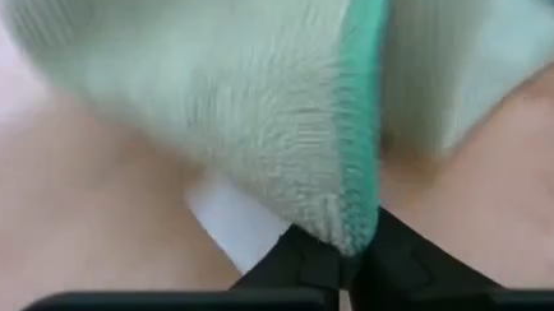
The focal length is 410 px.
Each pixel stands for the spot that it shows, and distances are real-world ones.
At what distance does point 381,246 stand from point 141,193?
9.5 centimetres

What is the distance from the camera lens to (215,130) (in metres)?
0.098

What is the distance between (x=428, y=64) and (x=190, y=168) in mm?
88

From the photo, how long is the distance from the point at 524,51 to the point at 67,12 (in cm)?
19.7

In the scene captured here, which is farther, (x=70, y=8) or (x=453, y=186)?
(x=453, y=186)

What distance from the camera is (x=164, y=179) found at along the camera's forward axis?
0.146m

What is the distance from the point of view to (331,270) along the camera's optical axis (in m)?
0.064

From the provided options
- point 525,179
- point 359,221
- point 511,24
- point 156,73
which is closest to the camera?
point 359,221

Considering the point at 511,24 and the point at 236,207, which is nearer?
the point at 236,207

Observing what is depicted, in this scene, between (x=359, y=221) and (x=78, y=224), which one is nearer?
(x=359, y=221)

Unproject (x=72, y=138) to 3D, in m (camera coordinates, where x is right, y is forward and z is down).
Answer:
(-0.074, 0.153, -0.006)

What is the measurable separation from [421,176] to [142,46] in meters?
0.107

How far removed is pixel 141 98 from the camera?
110mm

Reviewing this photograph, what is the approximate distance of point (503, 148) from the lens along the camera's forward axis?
0.545 ft

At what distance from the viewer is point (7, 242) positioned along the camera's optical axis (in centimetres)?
12.9

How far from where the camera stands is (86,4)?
0.116 metres

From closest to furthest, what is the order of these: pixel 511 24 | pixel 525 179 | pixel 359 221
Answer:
pixel 359 221
pixel 525 179
pixel 511 24

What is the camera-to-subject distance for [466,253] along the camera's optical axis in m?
0.138

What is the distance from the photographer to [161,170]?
0.148m

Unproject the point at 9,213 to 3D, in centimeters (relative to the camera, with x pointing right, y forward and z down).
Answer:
(-8.3, 13.4, 1.8)

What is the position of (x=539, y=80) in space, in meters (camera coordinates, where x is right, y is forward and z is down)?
(0.129, 0.193, -0.037)

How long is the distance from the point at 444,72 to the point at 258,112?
68mm

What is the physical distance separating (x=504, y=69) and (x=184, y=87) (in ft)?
0.517
